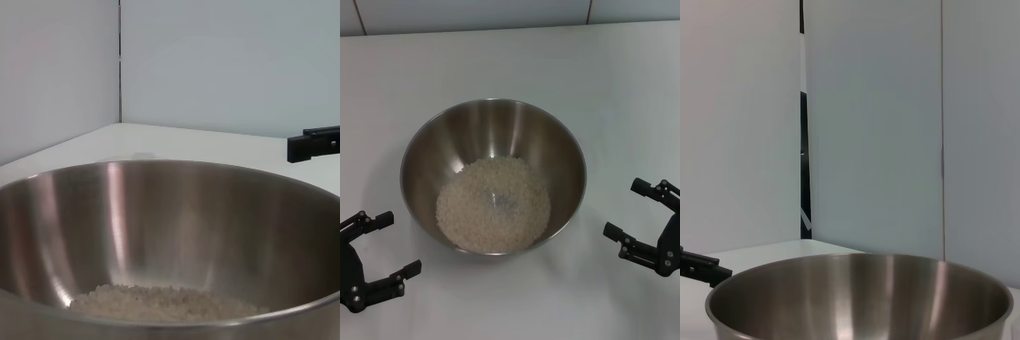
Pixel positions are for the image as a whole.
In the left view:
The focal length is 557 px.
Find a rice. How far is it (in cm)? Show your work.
Position in the image: (164, 303)
Opposite edges: (72, 301), (268, 309)
Span in the image = sqrt((268 - 72)^2 + (309 - 301)^2) = 196 px
Physical span ≈ 12.9 cm
Distance from the camera = focal length * physical span / span in the image = 557 * 12.9 / 196 = 36.7 cm
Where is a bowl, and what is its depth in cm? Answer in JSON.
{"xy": [137, 221], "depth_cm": 41.1}
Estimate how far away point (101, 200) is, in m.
0.408
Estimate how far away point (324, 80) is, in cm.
81.4
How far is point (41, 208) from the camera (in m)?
0.377
